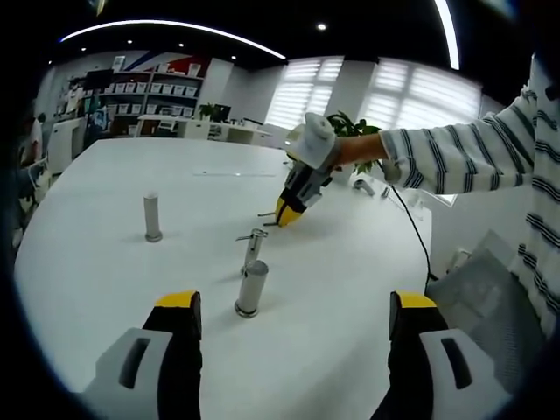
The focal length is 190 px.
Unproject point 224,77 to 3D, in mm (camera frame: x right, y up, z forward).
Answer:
(-1897, 3809, 3896)

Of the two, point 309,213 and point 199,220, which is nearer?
point 199,220

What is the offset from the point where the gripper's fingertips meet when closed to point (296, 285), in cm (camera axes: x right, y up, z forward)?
(0.2, -3.5, 11.2)

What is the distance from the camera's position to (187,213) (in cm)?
28.4

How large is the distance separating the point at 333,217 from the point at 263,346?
37.8 cm

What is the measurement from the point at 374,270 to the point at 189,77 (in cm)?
539.4

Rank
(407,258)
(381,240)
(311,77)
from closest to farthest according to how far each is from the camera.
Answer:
(407,258)
(381,240)
(311,77)

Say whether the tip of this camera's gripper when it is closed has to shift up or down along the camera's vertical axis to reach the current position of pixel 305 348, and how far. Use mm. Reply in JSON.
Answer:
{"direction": "down", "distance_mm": 76}

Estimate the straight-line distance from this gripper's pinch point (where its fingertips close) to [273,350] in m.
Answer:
0.077

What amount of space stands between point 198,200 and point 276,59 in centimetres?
496.6

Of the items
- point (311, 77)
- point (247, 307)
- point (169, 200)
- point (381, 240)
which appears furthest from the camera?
point (311, 77)

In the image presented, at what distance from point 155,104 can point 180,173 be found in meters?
4.854

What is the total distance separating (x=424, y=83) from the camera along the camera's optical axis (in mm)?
1588

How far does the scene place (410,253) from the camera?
43.1 centimetres

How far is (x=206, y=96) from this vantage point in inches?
153.22

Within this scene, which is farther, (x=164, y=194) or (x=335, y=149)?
(x=164, y=194)

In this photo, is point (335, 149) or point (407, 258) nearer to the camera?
point (335, 149)

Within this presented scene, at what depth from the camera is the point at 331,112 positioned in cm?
269.8

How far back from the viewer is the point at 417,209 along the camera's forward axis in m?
1.155

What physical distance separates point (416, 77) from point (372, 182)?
205.7cm

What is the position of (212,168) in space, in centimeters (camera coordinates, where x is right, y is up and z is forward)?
(-24.9, 14.0, 52.7)

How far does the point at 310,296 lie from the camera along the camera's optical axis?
0.712ft

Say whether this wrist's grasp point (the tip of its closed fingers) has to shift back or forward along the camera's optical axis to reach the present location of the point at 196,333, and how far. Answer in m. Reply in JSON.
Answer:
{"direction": "back", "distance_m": 0.046}

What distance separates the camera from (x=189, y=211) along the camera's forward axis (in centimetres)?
29.3

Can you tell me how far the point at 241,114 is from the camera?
4.679m

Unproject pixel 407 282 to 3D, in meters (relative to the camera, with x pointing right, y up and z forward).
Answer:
(0.231, -0.138, 0.302)

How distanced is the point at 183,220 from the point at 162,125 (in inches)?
179.77
